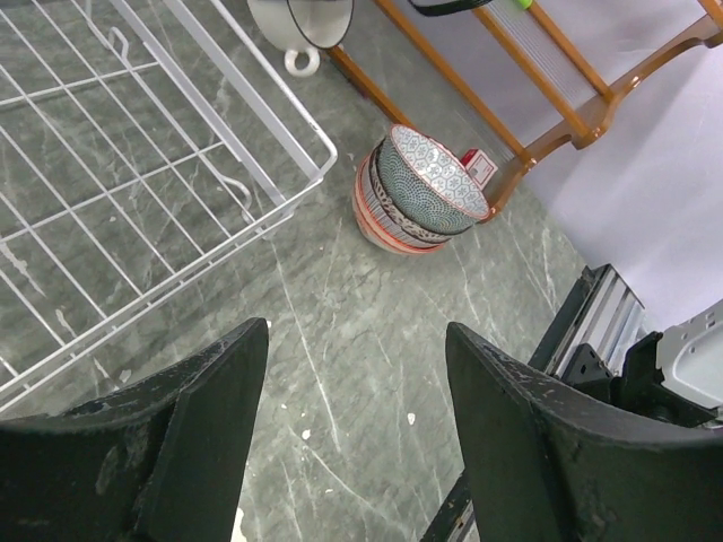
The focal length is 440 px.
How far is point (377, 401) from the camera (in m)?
0.399
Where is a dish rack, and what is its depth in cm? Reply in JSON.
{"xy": [102, 206], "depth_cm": 33.9}
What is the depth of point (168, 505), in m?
0.075
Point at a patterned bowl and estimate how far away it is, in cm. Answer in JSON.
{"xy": [418, 186], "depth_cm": 35.0}
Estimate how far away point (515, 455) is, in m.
0.082
